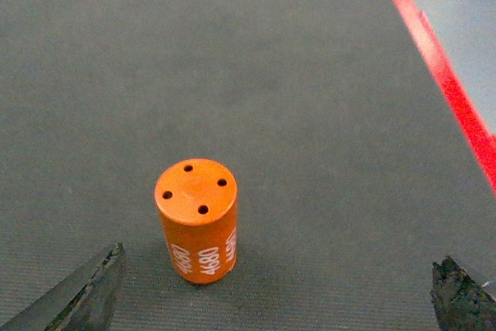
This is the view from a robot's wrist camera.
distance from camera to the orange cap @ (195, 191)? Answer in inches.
Roughly 7.7 in.
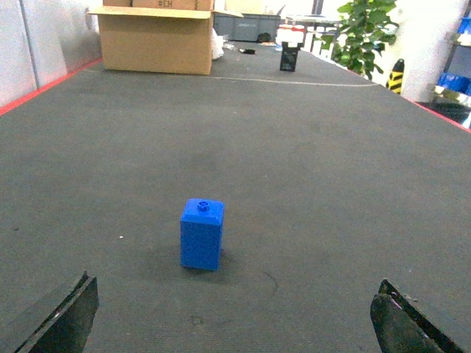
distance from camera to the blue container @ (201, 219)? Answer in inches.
Roughly 14.5 in.
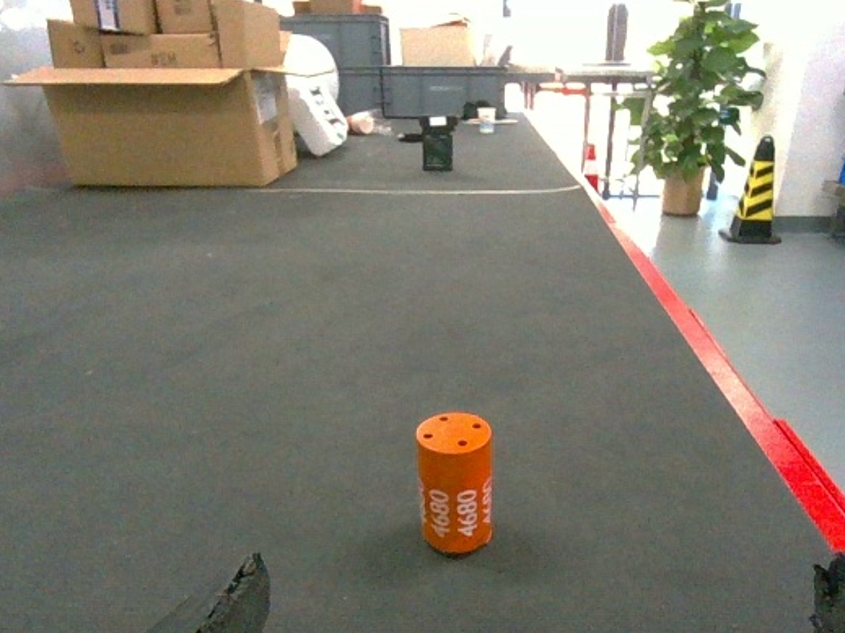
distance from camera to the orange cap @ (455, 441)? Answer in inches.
Roughly 14.8 in.
